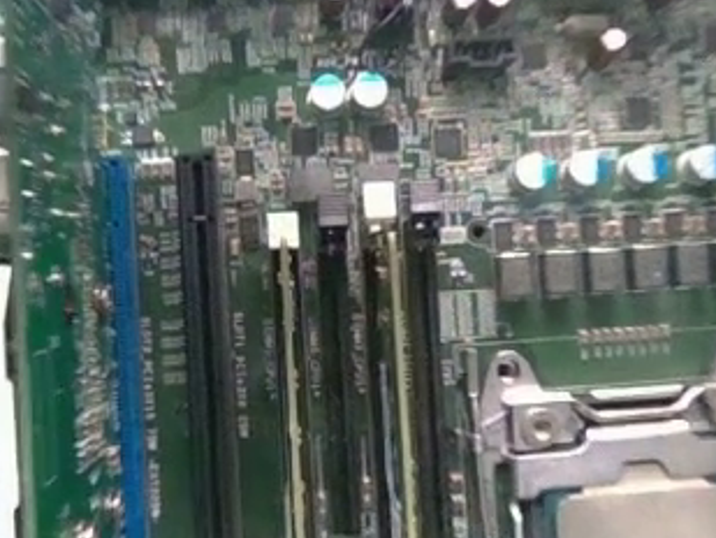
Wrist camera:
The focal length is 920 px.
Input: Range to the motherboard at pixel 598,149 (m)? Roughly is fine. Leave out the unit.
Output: 0.22
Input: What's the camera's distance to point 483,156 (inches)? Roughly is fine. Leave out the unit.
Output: 8
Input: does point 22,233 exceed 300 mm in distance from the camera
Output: No
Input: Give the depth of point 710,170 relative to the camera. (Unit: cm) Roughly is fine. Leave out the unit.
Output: 21
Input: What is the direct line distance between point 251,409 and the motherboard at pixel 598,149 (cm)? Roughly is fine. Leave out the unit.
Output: 10
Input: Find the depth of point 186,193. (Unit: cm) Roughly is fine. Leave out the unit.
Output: 20
